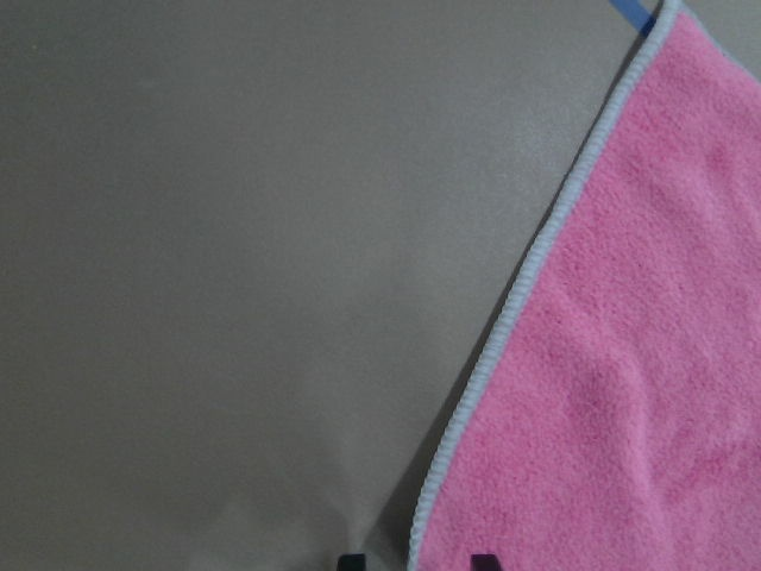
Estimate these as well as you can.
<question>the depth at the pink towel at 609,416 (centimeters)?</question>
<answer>20 centimeters</answer>
